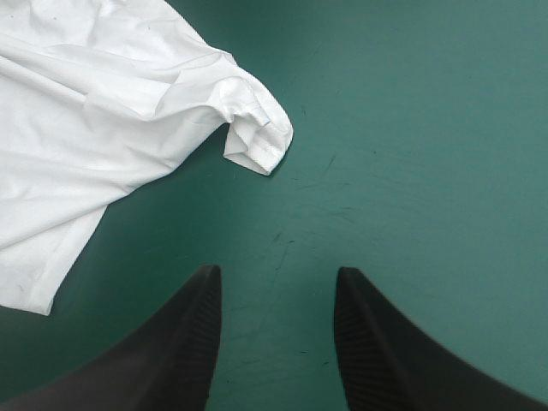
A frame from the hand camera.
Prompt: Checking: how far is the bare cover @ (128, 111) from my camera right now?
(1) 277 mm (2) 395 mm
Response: (2)

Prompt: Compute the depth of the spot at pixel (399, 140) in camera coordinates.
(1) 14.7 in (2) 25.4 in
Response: (1)

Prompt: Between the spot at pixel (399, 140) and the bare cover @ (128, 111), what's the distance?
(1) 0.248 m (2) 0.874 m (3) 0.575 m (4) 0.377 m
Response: (1)

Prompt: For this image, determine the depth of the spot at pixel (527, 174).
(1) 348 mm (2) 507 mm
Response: (1)

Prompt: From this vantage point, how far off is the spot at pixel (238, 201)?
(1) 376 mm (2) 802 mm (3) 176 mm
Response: (1)

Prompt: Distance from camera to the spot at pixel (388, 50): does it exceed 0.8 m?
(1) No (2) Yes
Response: (1)

